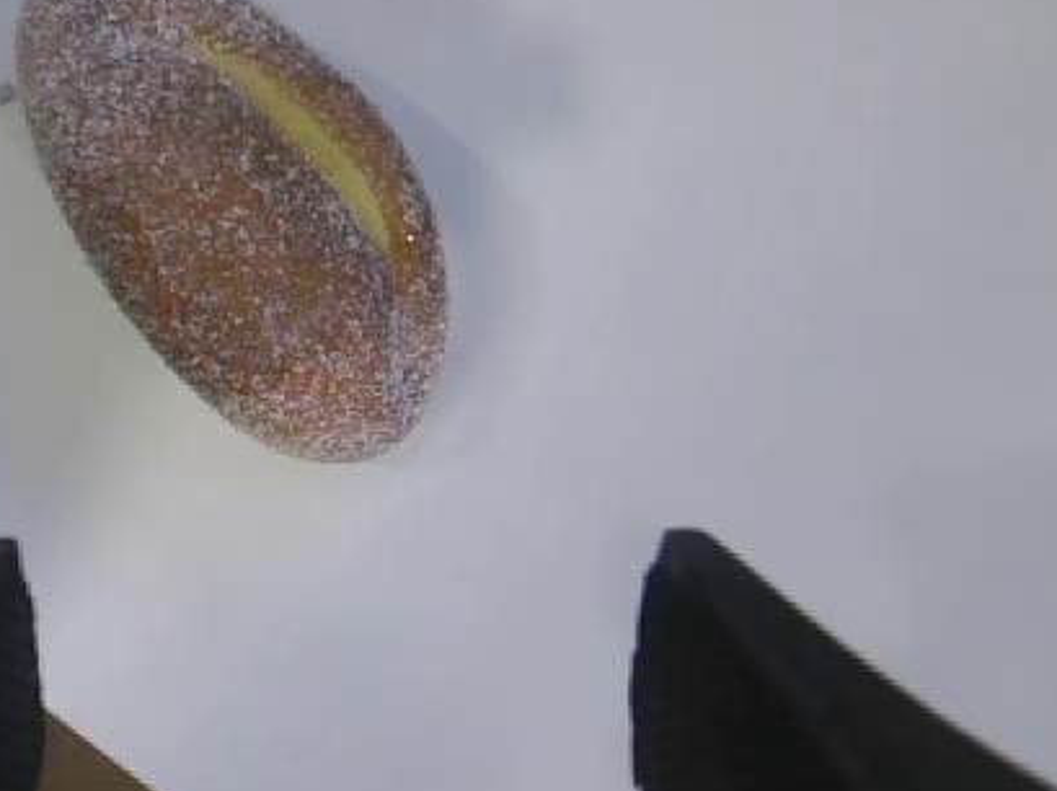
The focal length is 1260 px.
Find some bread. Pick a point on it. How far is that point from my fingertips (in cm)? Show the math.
Where the fingertips would meet: pixel (333, 570), depth ≈ 12.1 cm
Bread: pixel (241, 197), depth ≈ 22.5 cm
Forward = object depth - fingertip depth = 22.5 - 12.1 = 10.4 cm
Right of the fingertips ≈ -1.7 cm
Down from the fingertips ≈ -4.4 cm
Straight-line distance = sqrt(forward^2 + right^2 + down^2) = sqrt(10.4^2 + (-1.7)^2 + (-4.4)^2) = 11.4 cm
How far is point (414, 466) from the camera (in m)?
0.297
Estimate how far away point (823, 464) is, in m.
0.317
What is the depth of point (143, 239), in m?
0.225
